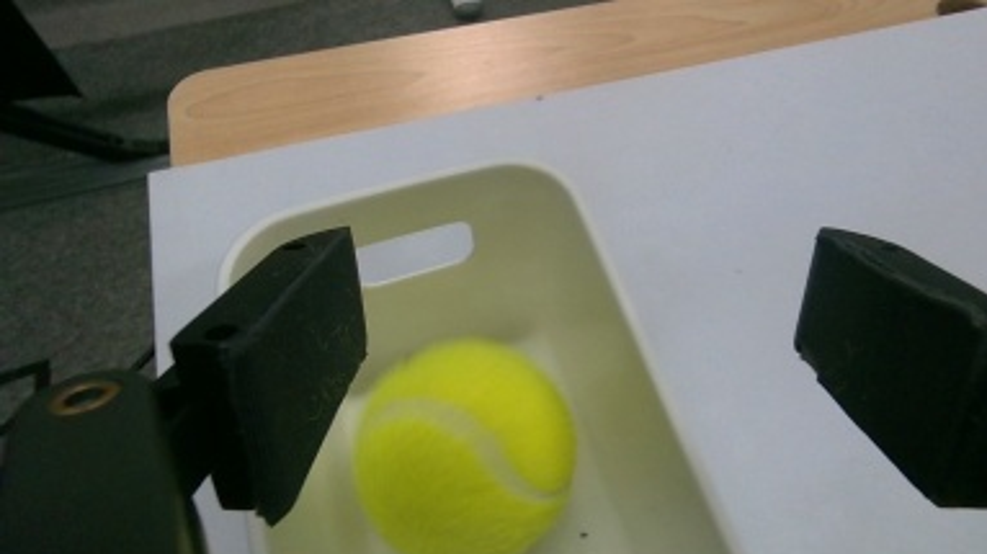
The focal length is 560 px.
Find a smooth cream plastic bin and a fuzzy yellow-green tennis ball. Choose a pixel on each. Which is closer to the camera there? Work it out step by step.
Smooth cream plastic bin: pixel (506, 282), depth ~ 20.6 cm
Fuzzy yellow-green tennis ball: pixel (465, 457), depth ~ 15.3 cm
Comparison: 15.3 < 20.6
Closer to the camera: fuzzy yellow-green tennis ball
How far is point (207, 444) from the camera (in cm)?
7.1
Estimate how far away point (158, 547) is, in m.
0.05
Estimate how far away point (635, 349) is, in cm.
14.7
